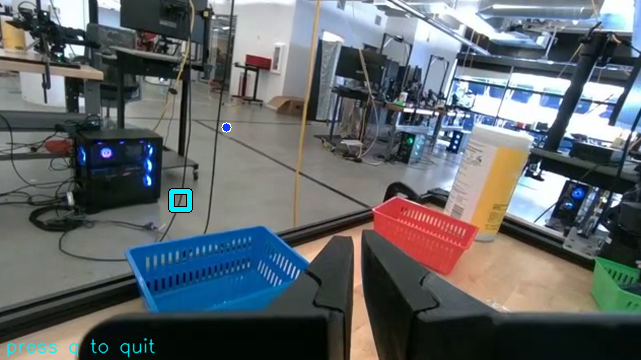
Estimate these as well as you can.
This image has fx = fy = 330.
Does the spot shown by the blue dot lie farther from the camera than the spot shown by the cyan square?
yes
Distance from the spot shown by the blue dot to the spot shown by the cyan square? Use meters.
2.30 meters
